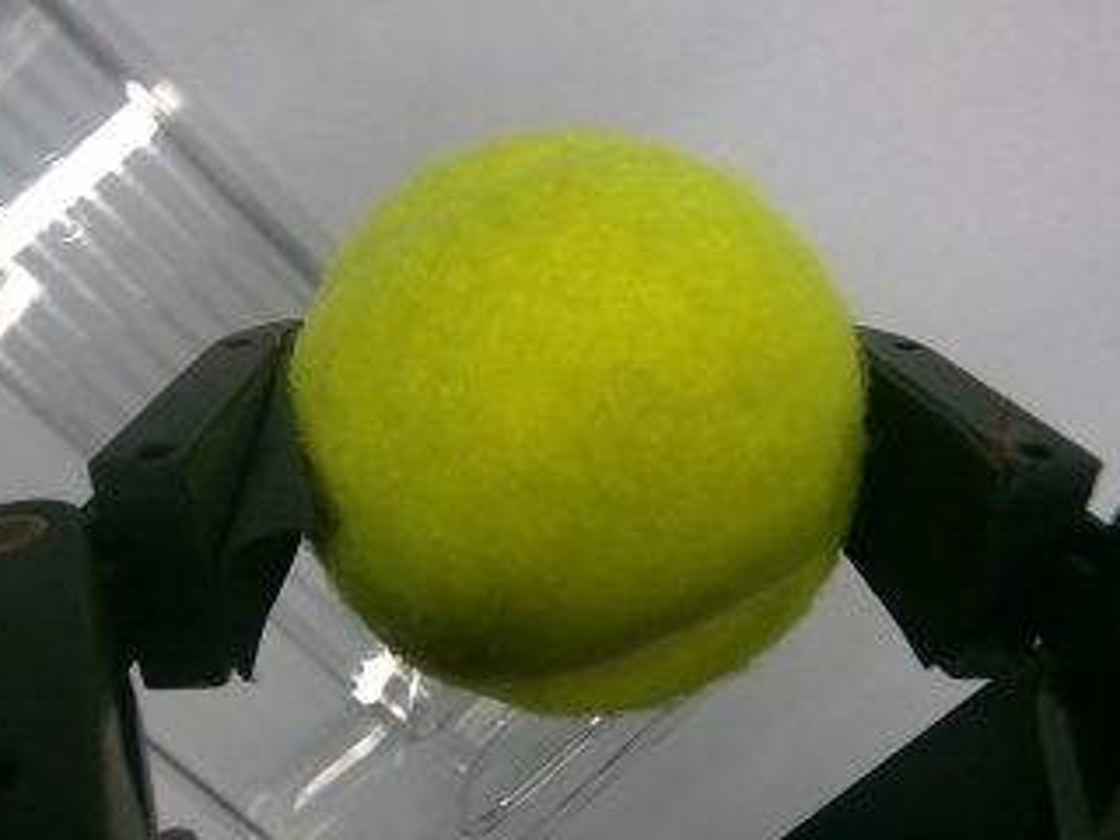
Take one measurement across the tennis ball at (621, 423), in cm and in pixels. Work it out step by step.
Physical span ≈ 6.7 cm
Opposite edges: (295, 423), (859, 423)
Span in pixels = 859 − 295 = 564 px
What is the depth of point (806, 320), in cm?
8.3
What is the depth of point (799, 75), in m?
0.211
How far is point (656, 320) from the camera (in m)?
0.076
